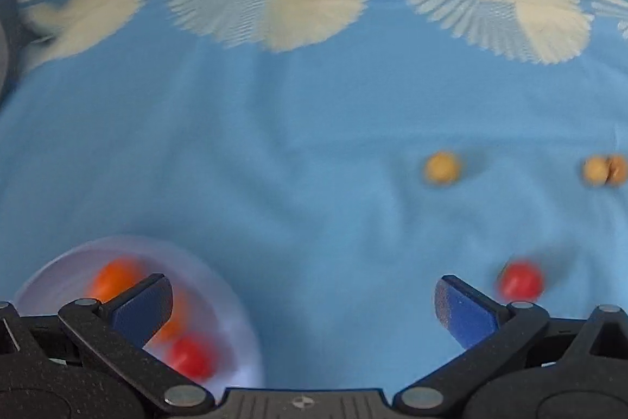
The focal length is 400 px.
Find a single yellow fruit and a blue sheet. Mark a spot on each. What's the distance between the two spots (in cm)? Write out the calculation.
Single yellow fruit: at (441, 168), depth ≈ 29.0 cm
Blue sheet: at (264, 171), depth ≈ 31.2 cm
Offset in the image plane ≈ 13.4 cm
Depth offset = 31.2 - 29.0 = 2.2 cm
Total distance = √(offset in the image plane² + depth offset²) = √(13.4² + 2.2²) = 13.6 cm
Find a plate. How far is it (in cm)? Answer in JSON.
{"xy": [239, 315], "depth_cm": 23.6}
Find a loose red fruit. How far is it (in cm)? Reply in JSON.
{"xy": [520, 280], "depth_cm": 24.0}
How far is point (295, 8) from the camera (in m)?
0.399
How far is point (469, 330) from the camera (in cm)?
11.1
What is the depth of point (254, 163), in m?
0.315
